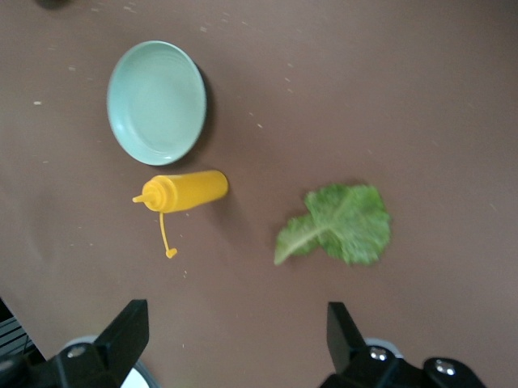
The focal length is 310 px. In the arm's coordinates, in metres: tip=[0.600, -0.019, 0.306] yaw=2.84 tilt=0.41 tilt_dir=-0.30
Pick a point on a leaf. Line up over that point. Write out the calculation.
Leaf: at (348, 220)
Going straight down, the gripper lands at: (335, 215)
Offset right in the picture ≈ 0.018 m
Offset up in the picture ≈ -0.006 m
Picture right, in the arm's axes = (cos(yaw), sin(yaw)) = (cos(2.84), sin(2.84)) = (-0.955, 0.297)
Picture up, in the arm's axes = (-sin(yaw), cos(yaw)) = (-0.297, -0.955)
Move = offset right × picture right + offset up × picture up = 0.018 × (-0.955, 0.297) + (-0.006) × (-0.297, -0.955) = (-0.015, 0.011) m
New position = tip + move = (0.600, -0.019) + (-0.015, 0.011) = (0.585, -0.008) m
Length of the move = √((-0.015)² + 0.011²) = 0.019 m
Lined up already (within 0.02 m)? 0.019 < 0.02, so yes
